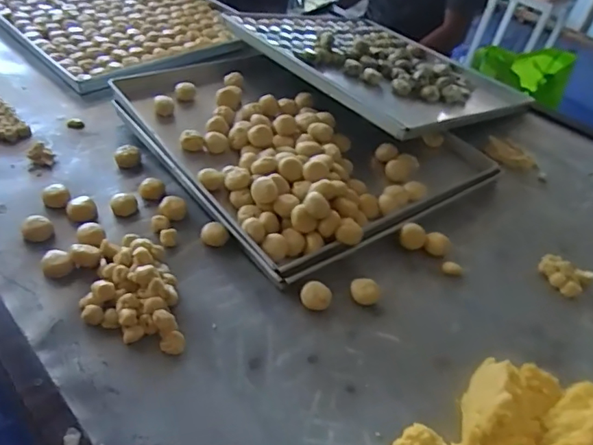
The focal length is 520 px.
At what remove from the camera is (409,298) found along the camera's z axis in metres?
0.710

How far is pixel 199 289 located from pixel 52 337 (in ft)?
0.615

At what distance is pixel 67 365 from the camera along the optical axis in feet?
1.783

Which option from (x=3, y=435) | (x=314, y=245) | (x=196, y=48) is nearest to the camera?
(x=314, y=245)

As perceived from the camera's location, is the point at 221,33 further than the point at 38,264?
Yes

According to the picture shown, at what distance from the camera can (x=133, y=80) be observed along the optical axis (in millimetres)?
935

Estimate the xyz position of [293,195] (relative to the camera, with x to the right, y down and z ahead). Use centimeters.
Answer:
(-0.5, -3.8, 75.3)

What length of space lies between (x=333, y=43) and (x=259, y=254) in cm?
58.8

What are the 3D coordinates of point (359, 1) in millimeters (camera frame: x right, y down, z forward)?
(191, -688, 1686)

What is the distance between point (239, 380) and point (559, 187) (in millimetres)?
690

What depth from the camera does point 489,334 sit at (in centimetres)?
67.4

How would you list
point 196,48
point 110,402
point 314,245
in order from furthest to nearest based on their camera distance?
point 196,48, point 314,245, point 110,402

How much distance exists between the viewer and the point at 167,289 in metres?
0.616

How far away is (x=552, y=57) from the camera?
4.718ft

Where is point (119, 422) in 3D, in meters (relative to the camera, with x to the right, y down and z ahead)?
(-0.182, 0.206, 0.506)

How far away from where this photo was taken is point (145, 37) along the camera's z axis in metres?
1.136

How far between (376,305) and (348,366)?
0.107 metres

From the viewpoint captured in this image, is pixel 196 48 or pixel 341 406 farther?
pixel 196 48

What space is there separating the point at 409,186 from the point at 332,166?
5.62 inches

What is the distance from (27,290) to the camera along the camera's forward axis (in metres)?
0.609

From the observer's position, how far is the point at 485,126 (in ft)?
3.733

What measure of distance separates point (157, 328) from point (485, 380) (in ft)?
1.222

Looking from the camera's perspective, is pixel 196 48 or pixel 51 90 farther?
pixel 196 48
